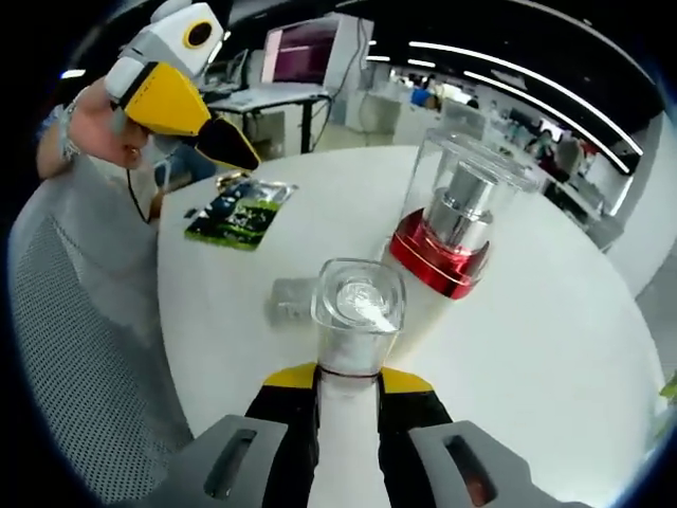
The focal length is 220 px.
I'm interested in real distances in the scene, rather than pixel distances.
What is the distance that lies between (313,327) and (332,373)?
9.3 centimetres

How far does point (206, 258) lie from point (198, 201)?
0.478ft

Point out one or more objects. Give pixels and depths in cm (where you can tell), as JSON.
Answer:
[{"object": "red-collared bottle", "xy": [450, 249], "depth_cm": 7.0}, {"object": "clear-capped bottle", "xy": [358, 328]}, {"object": "bench", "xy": [561, 349]}]

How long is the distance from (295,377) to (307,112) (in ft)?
2.604

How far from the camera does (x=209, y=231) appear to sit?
0.245 m

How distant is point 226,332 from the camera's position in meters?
0.168

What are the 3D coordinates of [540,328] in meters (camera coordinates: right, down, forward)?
(0.252, 0.086, 0.212)

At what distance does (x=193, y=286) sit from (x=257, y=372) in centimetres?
11.8

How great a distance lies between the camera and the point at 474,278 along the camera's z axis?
71 mm

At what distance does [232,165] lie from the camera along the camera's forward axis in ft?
0.345

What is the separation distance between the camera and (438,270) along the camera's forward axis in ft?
0.234

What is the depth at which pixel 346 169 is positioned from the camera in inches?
16.29

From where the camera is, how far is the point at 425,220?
0.245ft

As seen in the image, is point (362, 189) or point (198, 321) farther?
point (362, 189)

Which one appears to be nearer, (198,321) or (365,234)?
(198,321)

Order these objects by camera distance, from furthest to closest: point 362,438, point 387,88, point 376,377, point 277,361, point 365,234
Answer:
1. point 387,88
2. point 365,234
3. point 277,361
4. point 362,438
5. point 376,377

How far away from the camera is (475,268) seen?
0.070 metres

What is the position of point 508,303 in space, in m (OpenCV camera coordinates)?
(0.201, 0.050, 0.235)
